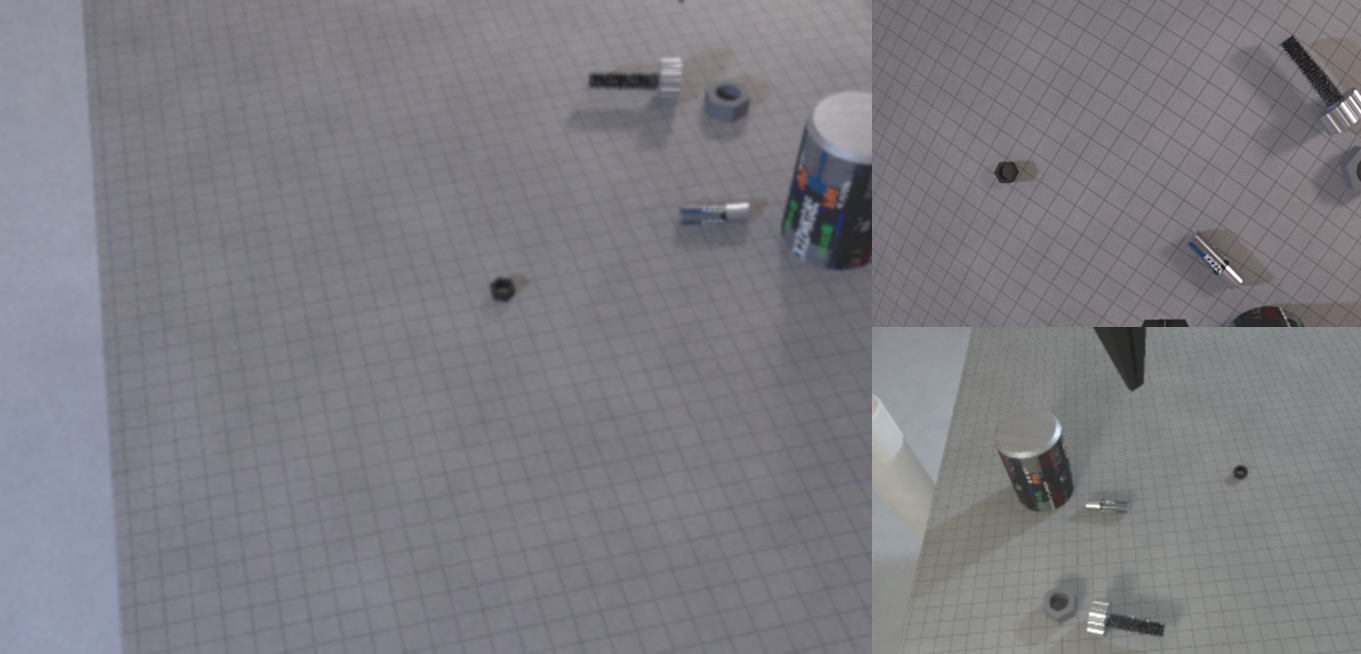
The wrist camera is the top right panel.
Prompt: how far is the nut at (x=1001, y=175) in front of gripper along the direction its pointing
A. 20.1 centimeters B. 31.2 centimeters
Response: A

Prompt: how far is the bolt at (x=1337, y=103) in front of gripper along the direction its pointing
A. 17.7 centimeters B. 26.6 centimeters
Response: A

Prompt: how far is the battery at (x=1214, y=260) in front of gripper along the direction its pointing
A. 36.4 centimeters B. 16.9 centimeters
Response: B

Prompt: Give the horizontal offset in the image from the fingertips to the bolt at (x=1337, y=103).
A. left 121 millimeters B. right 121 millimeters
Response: B

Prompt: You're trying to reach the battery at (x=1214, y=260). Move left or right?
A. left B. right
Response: B

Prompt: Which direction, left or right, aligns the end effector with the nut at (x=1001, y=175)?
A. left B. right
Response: A

